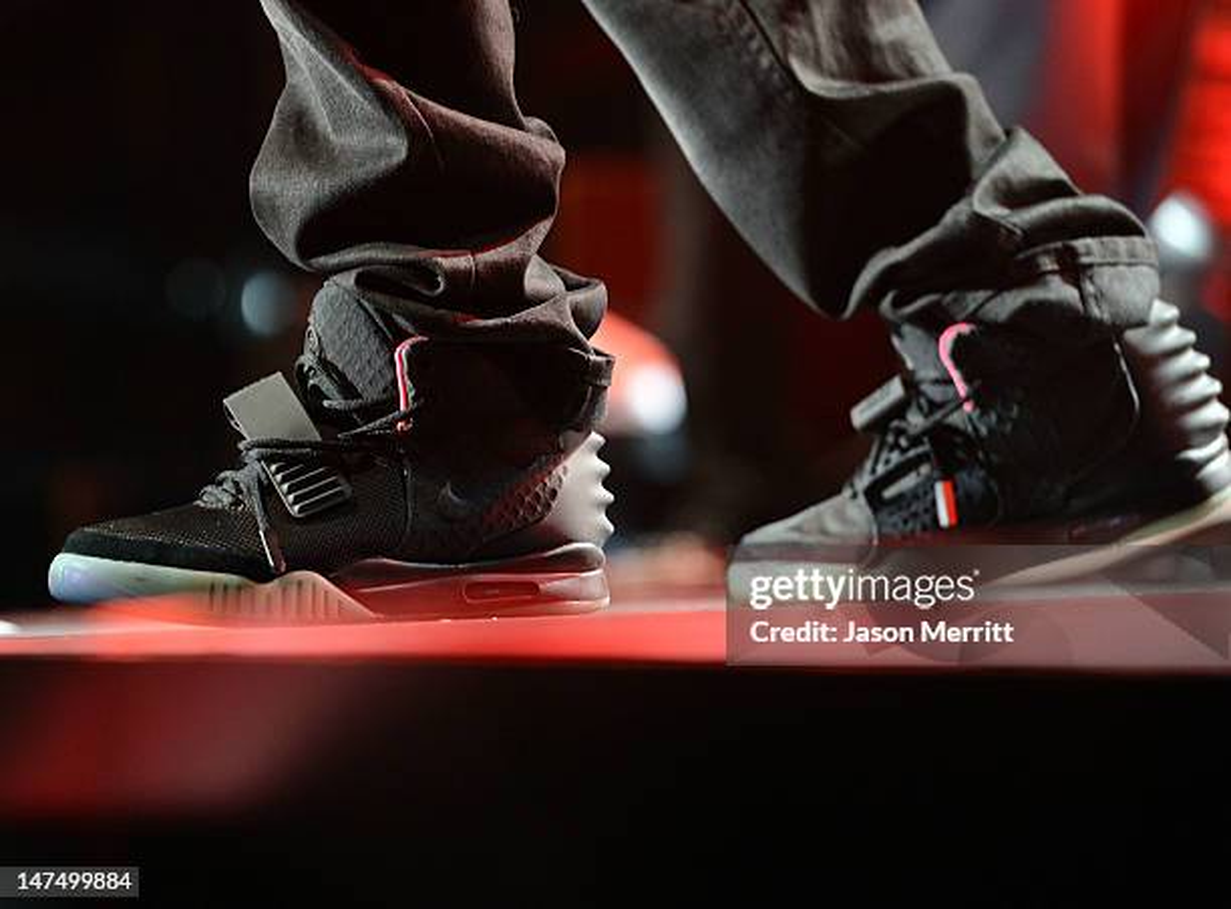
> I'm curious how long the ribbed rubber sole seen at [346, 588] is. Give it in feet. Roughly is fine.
roughly 1 ft
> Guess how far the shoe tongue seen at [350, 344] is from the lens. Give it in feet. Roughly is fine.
roughly 4 ft
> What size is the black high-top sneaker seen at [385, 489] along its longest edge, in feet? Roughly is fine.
roughly 1 ft
